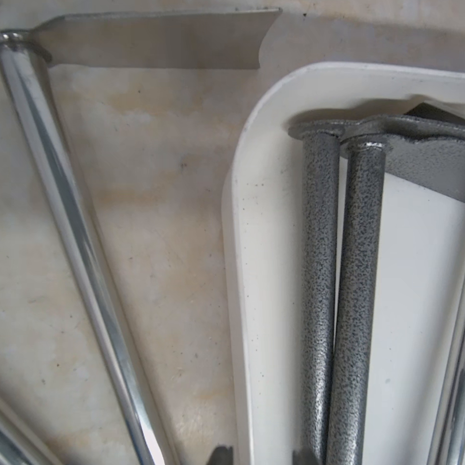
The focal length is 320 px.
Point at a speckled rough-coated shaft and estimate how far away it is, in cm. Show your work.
Position in the image: (363, 152)
Endpoints: (336, 328), (371, 330)
Span in pixels = sqrt((371 - 336)^2 + (330 - 328)^2) = 35 px
Physical span ≈ 2.0 cm
Depth = focal length * physical span / span in pixels = 320 * 2.0 / 35 = 18.3 cm
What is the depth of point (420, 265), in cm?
24.9
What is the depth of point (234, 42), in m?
0.18
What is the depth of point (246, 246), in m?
0.22
